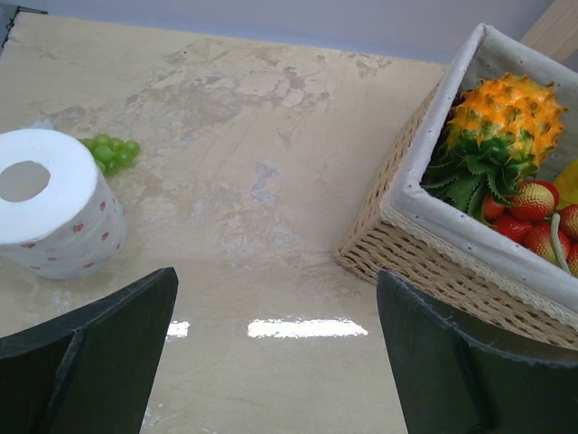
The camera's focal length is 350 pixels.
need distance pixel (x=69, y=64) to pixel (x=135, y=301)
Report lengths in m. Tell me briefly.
Looks like 0.511 m.
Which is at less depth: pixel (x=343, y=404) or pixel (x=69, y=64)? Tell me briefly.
Going with pixel (x=343, y=404).
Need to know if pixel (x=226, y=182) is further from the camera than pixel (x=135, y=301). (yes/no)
Yes.
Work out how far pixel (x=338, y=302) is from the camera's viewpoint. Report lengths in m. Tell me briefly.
The depth is 0.407 m.
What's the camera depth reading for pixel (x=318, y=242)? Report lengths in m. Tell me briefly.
The depth is 0.434 m.
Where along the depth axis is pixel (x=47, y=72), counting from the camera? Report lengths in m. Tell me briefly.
About 0.466 m.
